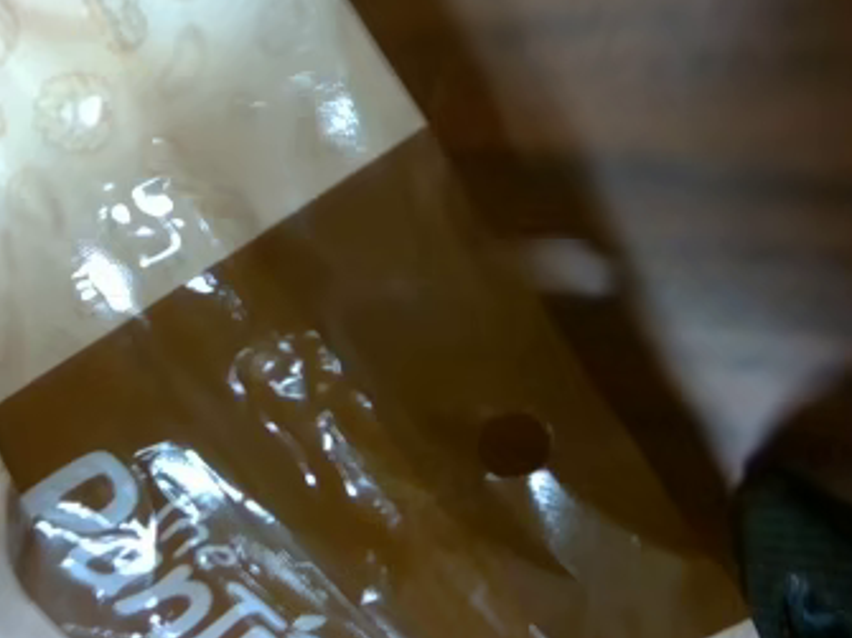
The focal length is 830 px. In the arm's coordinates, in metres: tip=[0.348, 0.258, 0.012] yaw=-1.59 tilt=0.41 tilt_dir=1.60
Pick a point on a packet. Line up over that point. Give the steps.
Packet: at (336, 484)
Spot straight below the gripper: (385, 442)
Error right in the picture ≈ -0.005 m
Error up in the picture ≈ -0.007 m
Picture right, in the arm's axes = (cos(yaw), sin(yaw)) = (cos(-1.59), sin(-1.59)) = (-0.019, -1.000)
Picture up, in the arm's axes = (-sin(yaw), cos(yaw)) = (1.000, -0.019)
Move = error right * picture right + error up * picture up = -0.005 * (-0.019, -1.000) + (-0.007) * (1.000, -0.019) = (-0.007, 0.005) m
Goal = tip + move = (0.348, 0.258) + (-0.007, 0.005) = (0.341, 0.263) m
Distance to move = sqrt((-0.007)^2 + 0.005^2) = 0.009 m
Lined up before moving (within 0.02 m)? 0.009 < 0.02, so yes
